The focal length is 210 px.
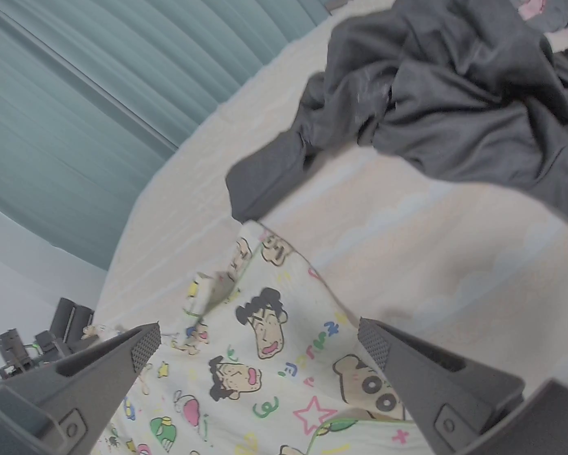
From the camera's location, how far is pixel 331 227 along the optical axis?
188 mm

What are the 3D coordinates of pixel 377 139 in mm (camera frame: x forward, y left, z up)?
(176, -86, 78)

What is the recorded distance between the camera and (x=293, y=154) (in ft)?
0.685

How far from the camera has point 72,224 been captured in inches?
52.65

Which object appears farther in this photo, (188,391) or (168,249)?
(168,249)

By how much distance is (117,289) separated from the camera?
0.505 m

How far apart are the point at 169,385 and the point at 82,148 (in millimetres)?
1670

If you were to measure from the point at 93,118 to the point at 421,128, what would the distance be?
163.6 centimetres

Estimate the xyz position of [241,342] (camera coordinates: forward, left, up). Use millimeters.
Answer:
(165, 34, -99)

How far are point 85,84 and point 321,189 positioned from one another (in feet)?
5.065

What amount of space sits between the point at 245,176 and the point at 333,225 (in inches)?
5.03

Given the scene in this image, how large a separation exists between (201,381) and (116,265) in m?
0.752

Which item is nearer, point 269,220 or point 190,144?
point 269,220

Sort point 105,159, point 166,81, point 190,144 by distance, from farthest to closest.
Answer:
1. point 105,159
2. point 166,81
3. point 190,144

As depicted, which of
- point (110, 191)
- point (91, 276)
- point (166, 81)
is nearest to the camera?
point (166, 81)

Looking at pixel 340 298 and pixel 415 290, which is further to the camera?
pixel 340 298

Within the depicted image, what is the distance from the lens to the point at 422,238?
0.442 ft

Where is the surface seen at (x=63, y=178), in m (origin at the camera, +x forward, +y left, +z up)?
(1.064, 1.687, 0.378)

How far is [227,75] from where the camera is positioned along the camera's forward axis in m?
1.015

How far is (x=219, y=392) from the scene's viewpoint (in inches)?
6.01

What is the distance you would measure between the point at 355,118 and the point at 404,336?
170mm

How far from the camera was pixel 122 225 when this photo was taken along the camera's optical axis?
1.572 m

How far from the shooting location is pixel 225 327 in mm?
181
